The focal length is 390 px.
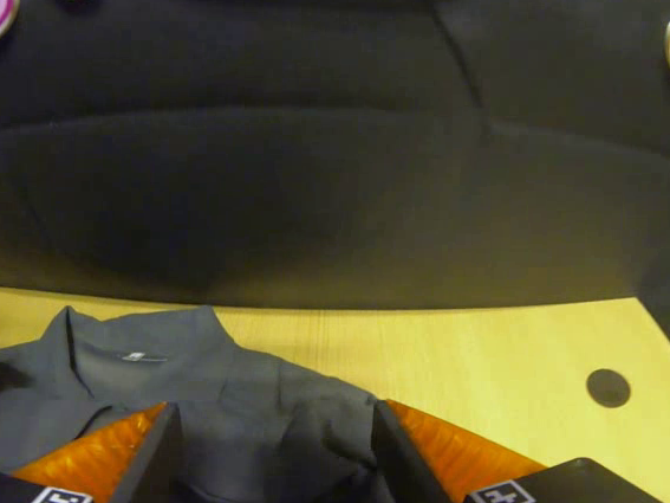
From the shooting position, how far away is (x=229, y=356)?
0.32m

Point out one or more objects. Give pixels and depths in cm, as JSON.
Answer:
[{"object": "garment", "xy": [216, 405], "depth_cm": 26.7}]

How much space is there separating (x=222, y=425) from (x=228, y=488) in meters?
0.06

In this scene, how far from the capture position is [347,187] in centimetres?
24.3

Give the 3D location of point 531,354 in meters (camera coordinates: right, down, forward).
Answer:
(0.197, 0.112, 0.326)

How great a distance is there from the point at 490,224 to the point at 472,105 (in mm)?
113

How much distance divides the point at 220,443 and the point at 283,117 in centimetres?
25.2

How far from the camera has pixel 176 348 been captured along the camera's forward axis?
1.026ft

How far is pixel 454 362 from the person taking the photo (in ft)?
1.06

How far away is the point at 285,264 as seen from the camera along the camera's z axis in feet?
1.02

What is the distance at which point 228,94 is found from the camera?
0.18 m

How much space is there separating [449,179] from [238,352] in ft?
0.78

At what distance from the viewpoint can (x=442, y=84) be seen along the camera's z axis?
0.18 m

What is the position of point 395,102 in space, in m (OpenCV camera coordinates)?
(0.036, -0.092, 0.194)

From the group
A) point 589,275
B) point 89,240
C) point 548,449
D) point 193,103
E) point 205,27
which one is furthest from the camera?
point 589,275

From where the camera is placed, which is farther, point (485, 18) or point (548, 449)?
point (548, 449)

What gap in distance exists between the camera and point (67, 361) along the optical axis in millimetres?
279

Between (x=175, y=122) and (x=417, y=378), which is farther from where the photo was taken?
(x=417, y=378)
